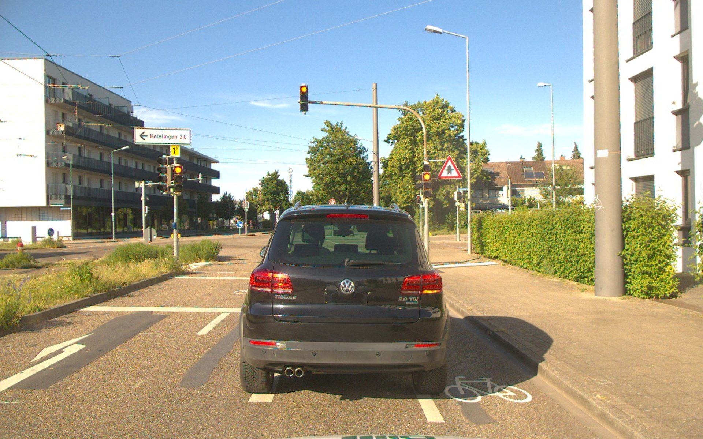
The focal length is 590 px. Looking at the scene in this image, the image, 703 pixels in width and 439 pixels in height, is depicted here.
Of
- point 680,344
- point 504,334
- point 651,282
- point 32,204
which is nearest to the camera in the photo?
point 680,344

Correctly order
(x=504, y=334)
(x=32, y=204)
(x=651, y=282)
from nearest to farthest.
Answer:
1. (x=504, y=334)
2. (x=651, y=282)
3. (x=32, y=204)

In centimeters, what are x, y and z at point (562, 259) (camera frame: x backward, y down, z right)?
(-1396, 99, 484)

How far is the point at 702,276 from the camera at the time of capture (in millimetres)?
8573

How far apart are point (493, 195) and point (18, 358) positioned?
68.1 metres

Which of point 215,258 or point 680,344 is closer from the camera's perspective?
point 680,344

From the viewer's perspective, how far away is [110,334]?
25.5 feet

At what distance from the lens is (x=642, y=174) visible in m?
17.1

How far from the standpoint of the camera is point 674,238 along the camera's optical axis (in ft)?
34.3

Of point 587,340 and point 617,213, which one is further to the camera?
point 617,213

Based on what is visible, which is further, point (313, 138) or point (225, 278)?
point (313, 138)

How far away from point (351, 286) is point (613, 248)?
25.4 feet

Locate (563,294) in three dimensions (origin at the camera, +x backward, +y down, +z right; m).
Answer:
(-11.19, 1.42, 3.90)

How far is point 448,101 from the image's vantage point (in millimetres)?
52332

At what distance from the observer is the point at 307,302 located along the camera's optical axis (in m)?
4.75

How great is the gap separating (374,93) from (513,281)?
131 feet

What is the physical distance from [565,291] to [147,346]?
8089 millimetres

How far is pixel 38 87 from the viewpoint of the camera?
182ft

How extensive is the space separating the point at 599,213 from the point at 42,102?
187ft

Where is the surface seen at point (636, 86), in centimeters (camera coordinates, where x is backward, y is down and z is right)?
(-1776, -371, 838)

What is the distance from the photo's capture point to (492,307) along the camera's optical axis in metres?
9.91

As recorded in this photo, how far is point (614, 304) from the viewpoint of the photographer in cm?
972

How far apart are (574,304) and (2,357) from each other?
8257 millimetres
